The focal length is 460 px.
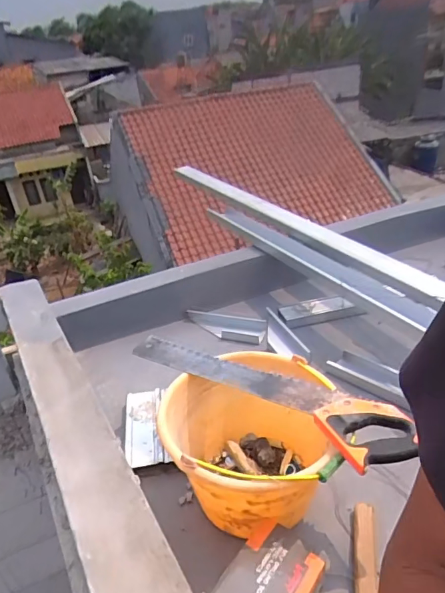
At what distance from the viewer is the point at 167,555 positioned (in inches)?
20.93

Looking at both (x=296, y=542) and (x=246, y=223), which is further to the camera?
(x=246, y=223)

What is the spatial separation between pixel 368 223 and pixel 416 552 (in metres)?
1.491

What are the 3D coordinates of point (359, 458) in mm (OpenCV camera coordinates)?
(185, 220, 600)

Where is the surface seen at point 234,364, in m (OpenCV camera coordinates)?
(0.023, 0.127, 0.836)

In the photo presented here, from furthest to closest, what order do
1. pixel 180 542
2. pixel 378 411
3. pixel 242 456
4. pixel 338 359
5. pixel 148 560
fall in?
pixel 338 359, pixel 242 456, pixel 180 542, pixel 378 411, pixel 148 560

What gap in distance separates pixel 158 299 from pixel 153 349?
484mm

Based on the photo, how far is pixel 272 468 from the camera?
0.870 m

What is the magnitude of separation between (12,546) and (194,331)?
1047 millimetres

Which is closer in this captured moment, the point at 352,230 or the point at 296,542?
the point at 296,542

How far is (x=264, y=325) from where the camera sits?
4.286 ft

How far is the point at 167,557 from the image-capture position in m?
0.529

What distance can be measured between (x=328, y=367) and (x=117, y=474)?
0.636 meters

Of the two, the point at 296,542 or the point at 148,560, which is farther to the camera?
the point at 296,542

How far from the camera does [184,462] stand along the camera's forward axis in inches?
25.48

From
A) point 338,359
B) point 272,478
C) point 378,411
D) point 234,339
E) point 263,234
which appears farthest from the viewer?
point 263,234

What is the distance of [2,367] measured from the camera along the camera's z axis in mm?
1263

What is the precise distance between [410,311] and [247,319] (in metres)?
0.463

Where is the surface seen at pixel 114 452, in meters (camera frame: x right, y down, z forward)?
(-0.164, 0.238, 0.684)

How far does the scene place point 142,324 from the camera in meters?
1.444

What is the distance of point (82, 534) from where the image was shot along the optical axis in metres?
0.562

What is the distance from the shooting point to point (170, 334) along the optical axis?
132.0 cm

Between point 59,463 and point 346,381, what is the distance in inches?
26.80
